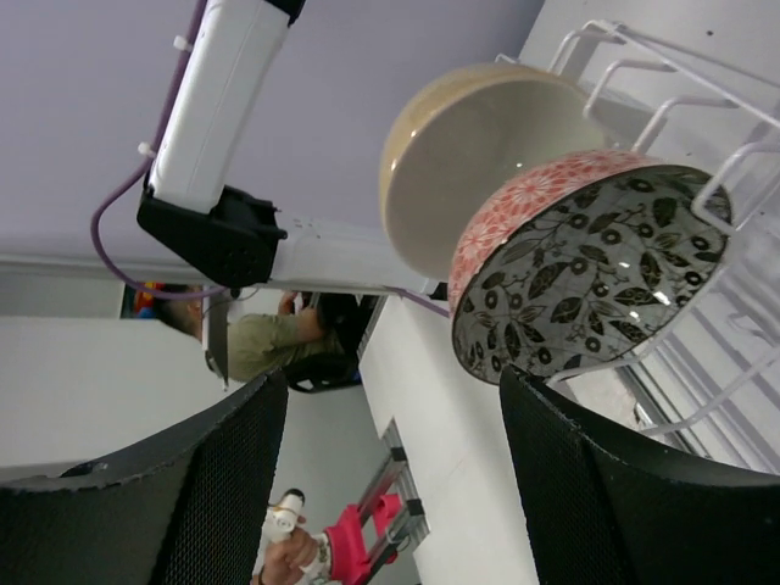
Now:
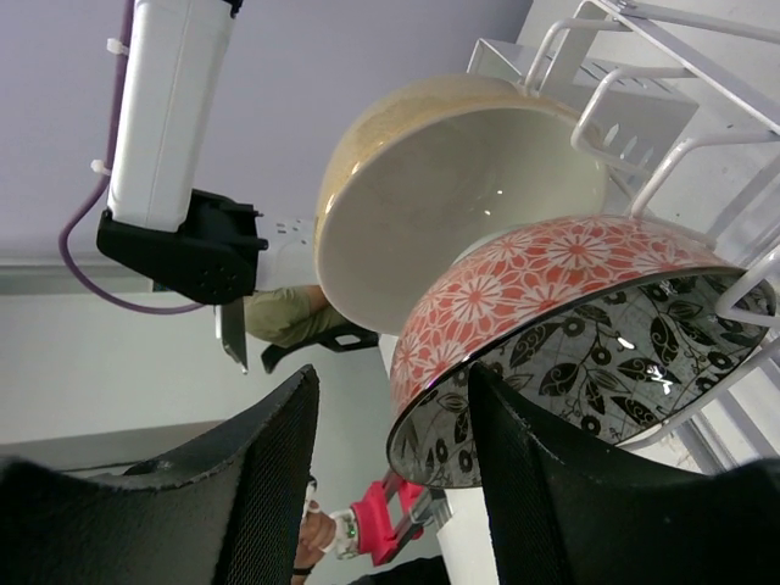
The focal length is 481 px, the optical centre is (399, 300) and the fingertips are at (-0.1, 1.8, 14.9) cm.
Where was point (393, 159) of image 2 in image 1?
[442, 125]
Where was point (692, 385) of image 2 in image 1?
[673, 304]
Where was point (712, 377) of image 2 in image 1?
[687, 293]
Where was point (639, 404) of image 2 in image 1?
[631, 324]
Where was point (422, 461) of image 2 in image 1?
[468, 352]
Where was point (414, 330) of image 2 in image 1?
[480, 222]
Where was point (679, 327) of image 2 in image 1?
[662, 256]
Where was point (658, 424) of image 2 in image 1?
[646, 340]
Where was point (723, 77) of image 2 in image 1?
[694, 70]
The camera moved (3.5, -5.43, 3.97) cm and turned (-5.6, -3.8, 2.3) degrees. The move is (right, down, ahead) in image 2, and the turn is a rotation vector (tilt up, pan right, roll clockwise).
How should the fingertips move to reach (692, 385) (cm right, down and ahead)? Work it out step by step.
Same point in image 1: (673, 304)
Lens distortion: small
Corrected for the turn = (673, 304) rotated by (5.6, 3.8, -2.3) degrees = (718, 244)
Shift in y = 244 - 385 = -141 px
Pixels from centre = 244 - 300 = -56 px
Depth = (focal length × move down - pixels from centre × move ahead) / shift = (481 × (-5.43) - (-56) × 3.97) / (-141) = (-2611.83 - (-222.32)) / (-141) = -2389.51 / (-141) = 16.9 cm
Right of the camera ≈ 10.4 cm
Down from the camera ≈ 3.1 cm
From the fingertips = (right, down, depth) - fingertips = (10.4, 3.1, 16.9) - (-0.1, 1.8, 14.9) = (10.5, 1.3, 2.0) cm
Between the fingers? no
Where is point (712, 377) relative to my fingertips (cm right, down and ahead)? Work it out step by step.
Same point in image 1: (687, 293)
Lens distortion: small
Corrected for the turn = (687, 293) rotated by (5.6, 3.8, -2.3) degrees = (733, 232)
Shift in y = 232 - 377 = -145 px
Pixels from centre = 232 - 300 = -68 px
Depth = (focal length × move down - pixels from centre × move ahead) / shift = (481 × (-5.43) - (-68) × 3.97) / (-145) = (-2611.83 - (-269.96)) / (-145) = -2341.87 / (-145) = 16.2 cm
Right of the camera = (x - centre x) × depth / focal length = (712 - 399) × 16.2 / 481 = 10.5 cm
Down from the camera = (y - centre y) × depth / focal length = (377 - 300) × 16.2 / 481 = 2.6 cm
From the fingertips = (right, down, depth) - fingertips = (10.5, 2.6, 16.2) - (-0.1, 1.8, 14.9) = (10.6, 0.8, 1.3) cm
Between the fingers? no
